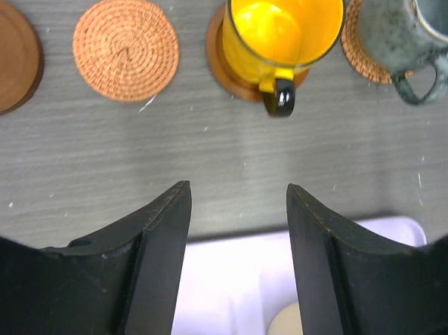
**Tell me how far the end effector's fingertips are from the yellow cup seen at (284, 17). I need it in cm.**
20.1 cm in a straight line.

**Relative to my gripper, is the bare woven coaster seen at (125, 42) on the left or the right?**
Easy: left.

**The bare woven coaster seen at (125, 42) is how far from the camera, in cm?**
Roughly 27.8 cm from the viewpoint.

